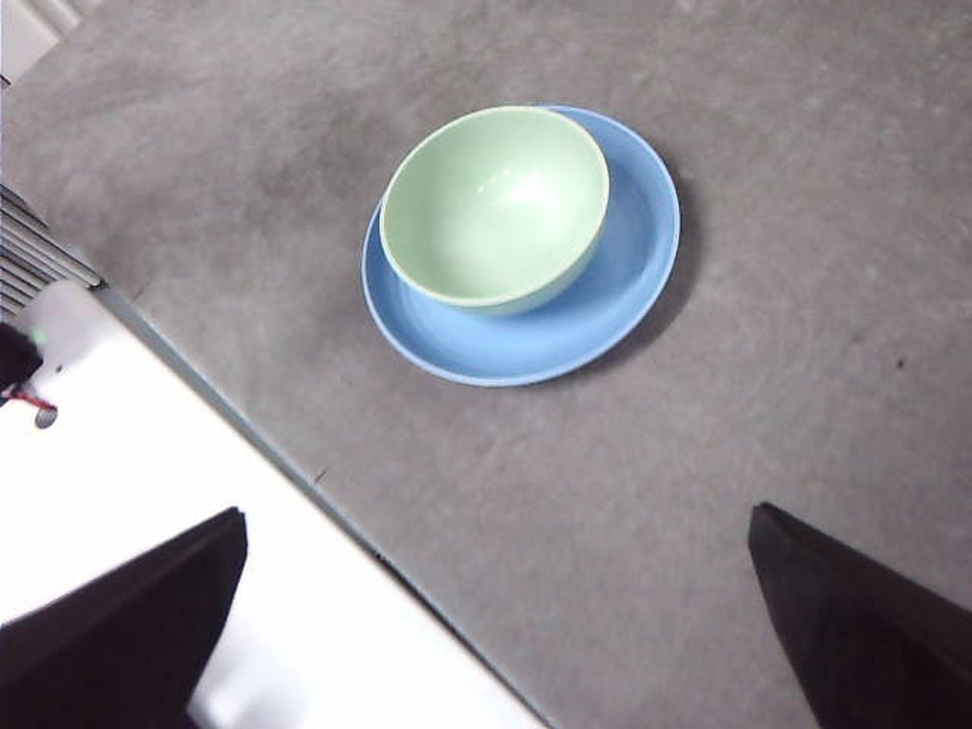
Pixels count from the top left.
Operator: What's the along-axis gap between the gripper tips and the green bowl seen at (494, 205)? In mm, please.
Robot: About 347 millimetres
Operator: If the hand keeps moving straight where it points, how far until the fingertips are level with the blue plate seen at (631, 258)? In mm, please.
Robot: About 302 millimetres
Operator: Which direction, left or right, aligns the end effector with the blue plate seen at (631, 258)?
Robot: Right
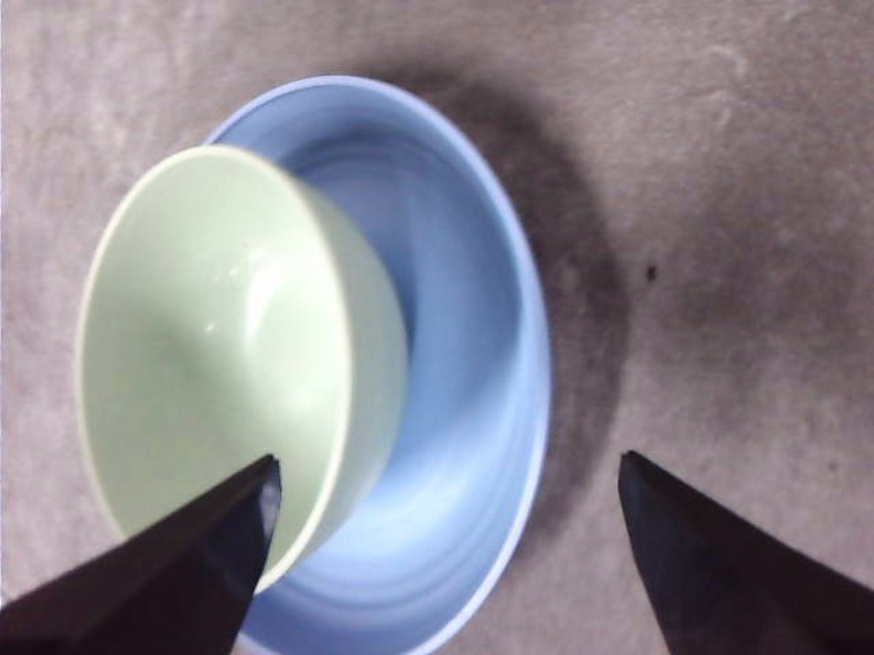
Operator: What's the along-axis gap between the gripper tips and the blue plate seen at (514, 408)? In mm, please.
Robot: About 60 millimetres
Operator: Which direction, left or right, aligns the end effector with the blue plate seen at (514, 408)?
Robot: Right
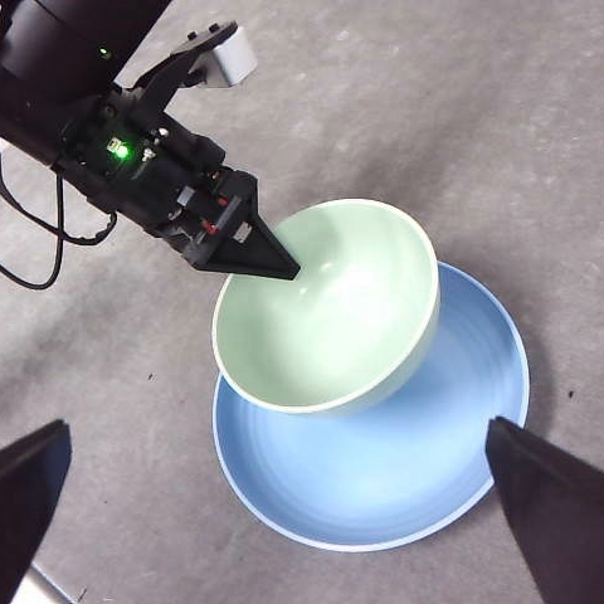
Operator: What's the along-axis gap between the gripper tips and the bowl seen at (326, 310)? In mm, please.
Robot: About 242 millimetres
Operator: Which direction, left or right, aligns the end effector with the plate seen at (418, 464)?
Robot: Right
